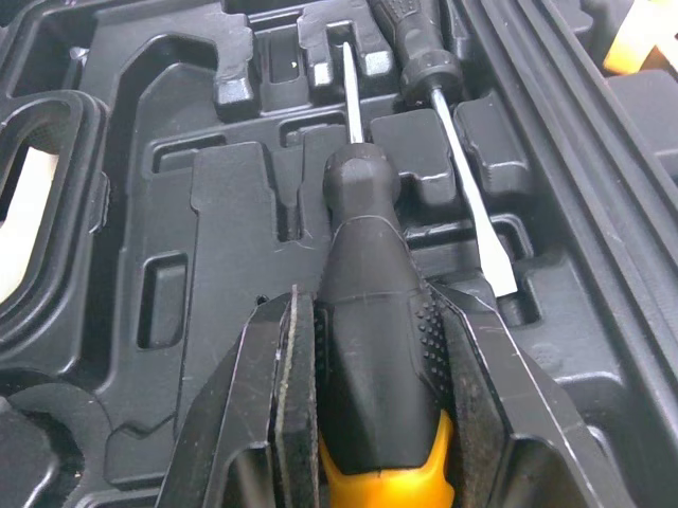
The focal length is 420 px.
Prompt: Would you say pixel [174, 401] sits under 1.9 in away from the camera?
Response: no

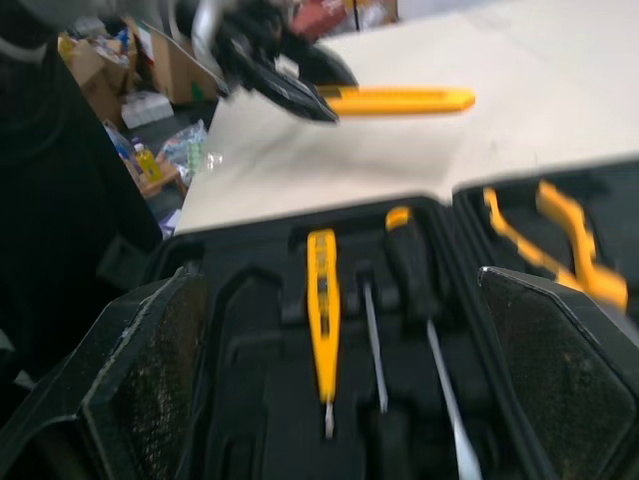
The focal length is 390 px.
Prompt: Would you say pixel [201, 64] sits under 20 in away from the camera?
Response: yes

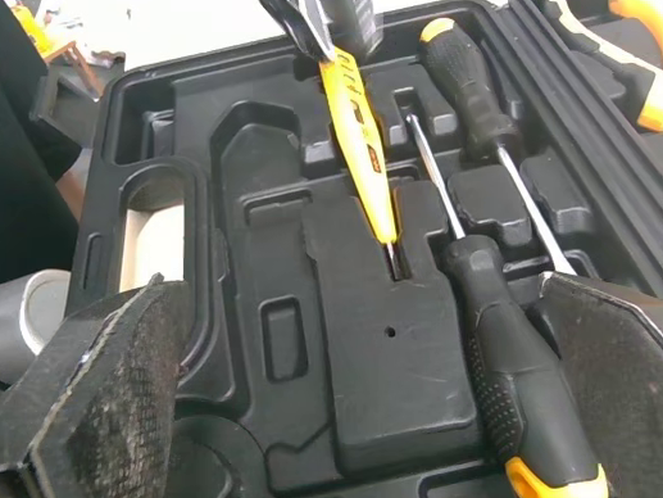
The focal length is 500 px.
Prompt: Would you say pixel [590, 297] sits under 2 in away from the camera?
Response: no

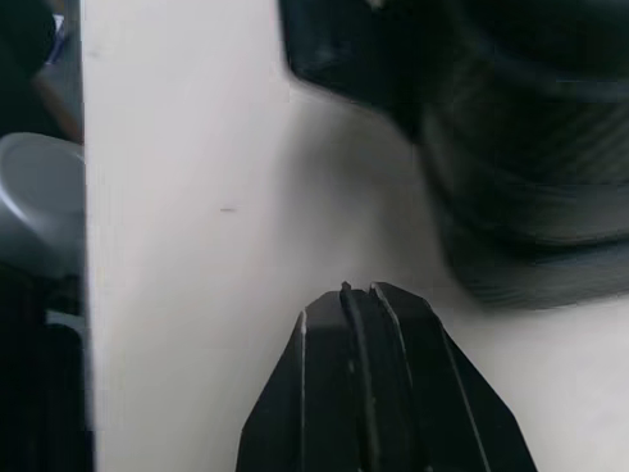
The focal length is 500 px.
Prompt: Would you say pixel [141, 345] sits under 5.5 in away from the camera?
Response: yes

